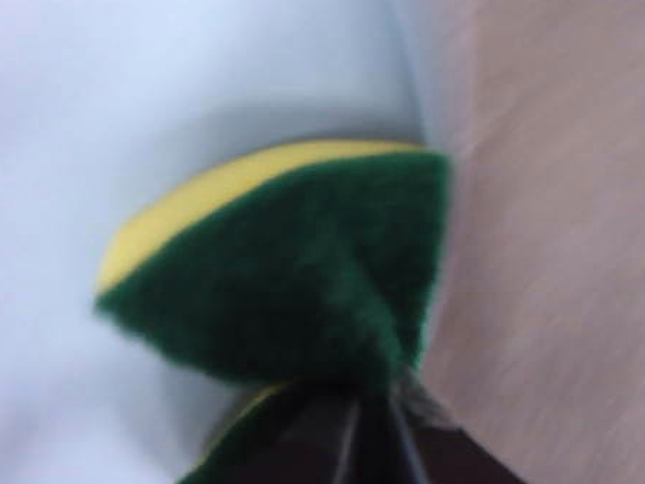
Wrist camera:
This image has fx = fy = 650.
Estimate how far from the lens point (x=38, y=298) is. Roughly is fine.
That's 22cm.
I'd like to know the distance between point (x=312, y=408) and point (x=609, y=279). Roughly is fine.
Around 23cm, point to point.
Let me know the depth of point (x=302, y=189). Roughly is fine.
About 20cm from the camera.
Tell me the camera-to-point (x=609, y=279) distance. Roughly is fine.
Maybe 29cm.
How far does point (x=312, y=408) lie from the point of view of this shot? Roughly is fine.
About 11cm.
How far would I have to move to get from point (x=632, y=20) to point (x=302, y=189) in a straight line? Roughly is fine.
Around 23cm, point to point.
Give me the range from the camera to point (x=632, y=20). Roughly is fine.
Roughly 32cm.
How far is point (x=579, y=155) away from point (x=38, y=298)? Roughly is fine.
Roughly 23cm.
